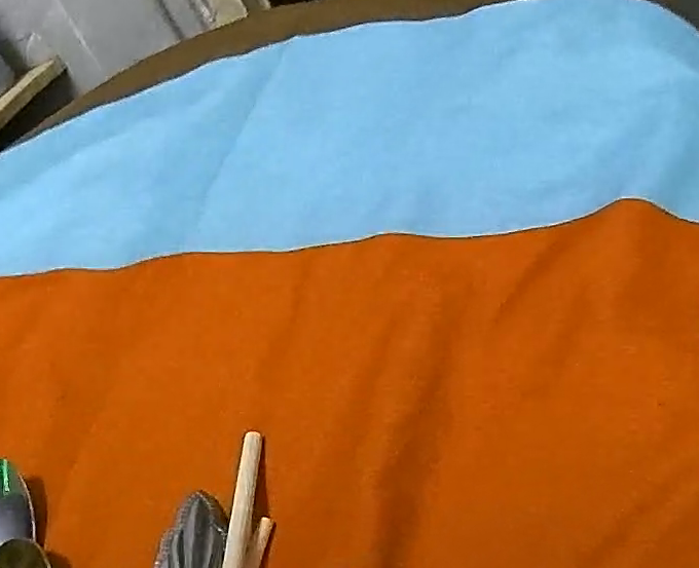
Prompt: Along the viewing direction, how far away is pixel (x=609, y=525) (millimeters)? Number only.
Response: 118

Prompt: how far pixel (x=609, y=525) from pixel (x=336, y=127)
Measure in millimeters. Number only.
Response: 180

Prompt: Figure out the depth difference between pixel (x=336, y=127) and the closer pixel (x=428, y=545)
Measure in millimeters. Number only.
Response: 122

Prompt: Does the gap between the lens and pixel (x=49, y=79) exceed 300 mm? Answer yes or no.
Response: yes

Prompt: Is pixel (x=253, y=121) further away from the camera than pixel (x=22, y=44)? Answer yes or no.
Response: no

Prompt: What's the distance to pixel (x=288, y=2) from the camera position (millimeters)? Number only.
Response: 712

